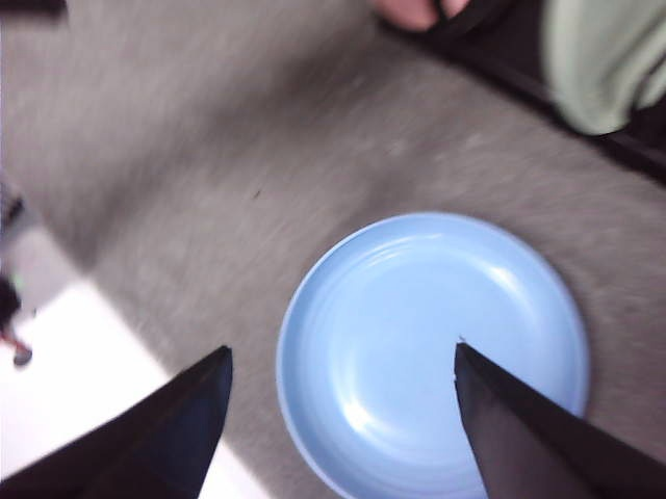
Let me know the depth of the point at (587,31).

approx. 11.3 inches

Work out how far the point at (155,359) is from the camera's viewpoint.

approx. 15.0 inches

How far away does the point at (456,290) sit from the point where this was shot?

approx. 13.2 inches

Let me know the depth of the point at (443,217).

approx. 13.2 inches

